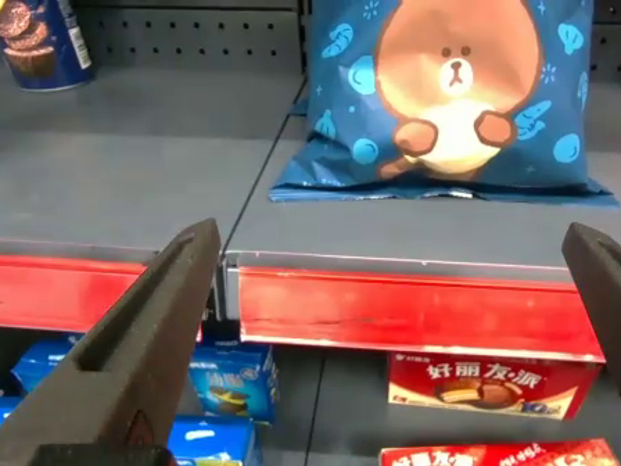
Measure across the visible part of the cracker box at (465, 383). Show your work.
Actual size ≈ 24.2 cm
Opposite edges: (390, 379), (586, 391)
Size in the image = √((586 − 390)² + (391 − 379)²) = 196 px
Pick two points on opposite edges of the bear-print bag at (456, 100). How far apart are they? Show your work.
Actual size ≈ 16.0 cm
Opposite edges: (309, 99), (585, 101)
Size in the image = √((585 − 309)² + (101 − 99)²) = 276 px
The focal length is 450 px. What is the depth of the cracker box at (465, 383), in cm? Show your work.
Distance = focal length × actual size ÷ size in the image = 450 × 24.2 ÷ 196 = 55.6 cm
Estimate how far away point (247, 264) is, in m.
0.246
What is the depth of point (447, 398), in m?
0.593
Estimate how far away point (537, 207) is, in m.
0.276
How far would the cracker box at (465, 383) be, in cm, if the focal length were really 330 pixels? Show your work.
Distance = focal length × actual size ÷ size in the image = 330 × 24.2 ÷ 196 = 40.7 cm
